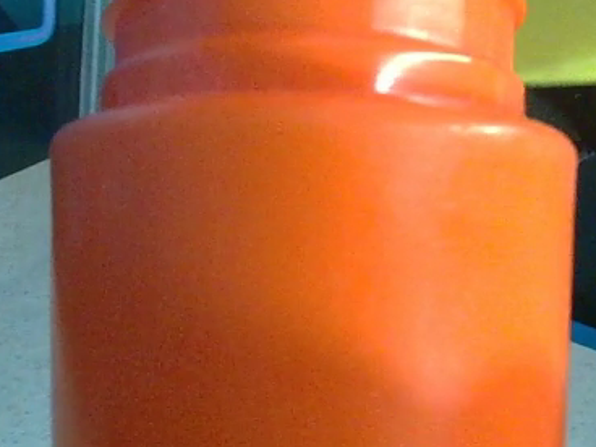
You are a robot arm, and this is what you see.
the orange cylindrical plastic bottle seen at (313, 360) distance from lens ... 4.8cm
